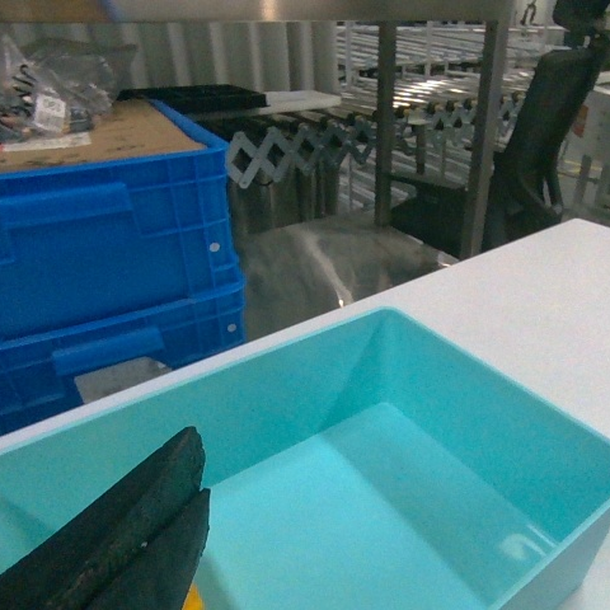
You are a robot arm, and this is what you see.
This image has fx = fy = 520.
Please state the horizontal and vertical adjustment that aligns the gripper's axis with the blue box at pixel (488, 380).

7.5 centimetres right, then 15.5 centimetres down

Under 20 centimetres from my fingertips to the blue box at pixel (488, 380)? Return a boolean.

False

